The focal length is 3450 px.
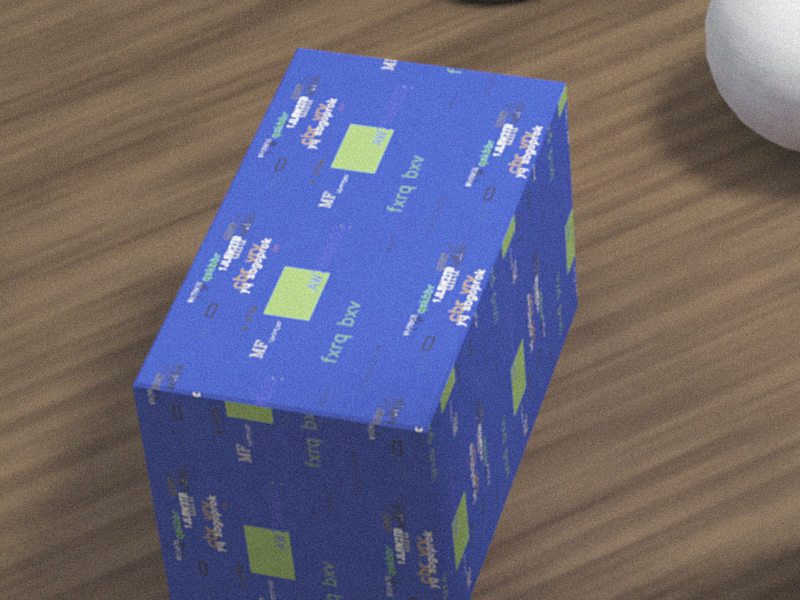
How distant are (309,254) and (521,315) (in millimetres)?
61

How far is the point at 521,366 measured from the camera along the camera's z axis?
2.816ft

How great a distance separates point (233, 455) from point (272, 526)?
0.024m

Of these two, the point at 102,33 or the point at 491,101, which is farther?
the point at 102,33

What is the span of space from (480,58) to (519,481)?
0.169 metres

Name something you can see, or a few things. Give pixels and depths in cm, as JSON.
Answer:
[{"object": "box", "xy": [363, 336], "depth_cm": 79.8}]

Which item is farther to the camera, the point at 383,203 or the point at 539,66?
the point at 539,66

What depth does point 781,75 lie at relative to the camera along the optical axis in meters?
0.912

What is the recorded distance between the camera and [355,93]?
0.863m

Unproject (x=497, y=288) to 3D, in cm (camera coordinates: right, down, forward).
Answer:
(2.3, -0.3, 82.1)

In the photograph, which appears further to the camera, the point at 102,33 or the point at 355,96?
the point at 102,33

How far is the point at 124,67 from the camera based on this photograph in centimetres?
100.2

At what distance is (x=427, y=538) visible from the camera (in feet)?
2.624

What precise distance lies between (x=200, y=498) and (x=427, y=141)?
10.7 centimetres

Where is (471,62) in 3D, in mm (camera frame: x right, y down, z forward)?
(21, -68, 992)

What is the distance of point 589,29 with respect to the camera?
3.277 ft

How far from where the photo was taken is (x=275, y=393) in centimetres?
78.7

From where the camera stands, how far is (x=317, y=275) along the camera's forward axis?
32.08 inches
